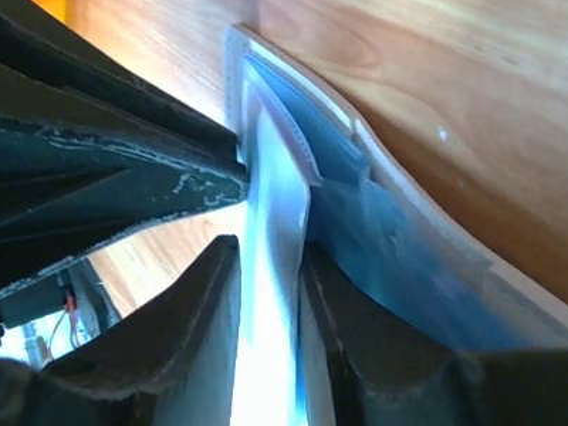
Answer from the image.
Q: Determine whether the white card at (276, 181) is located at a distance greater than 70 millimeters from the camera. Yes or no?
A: Yes.
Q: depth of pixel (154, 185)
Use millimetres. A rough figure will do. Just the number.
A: 149
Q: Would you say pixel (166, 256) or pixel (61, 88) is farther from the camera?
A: pixel (166, 256)
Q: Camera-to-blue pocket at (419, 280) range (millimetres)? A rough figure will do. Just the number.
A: 120
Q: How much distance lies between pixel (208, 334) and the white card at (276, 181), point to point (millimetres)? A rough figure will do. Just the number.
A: 59
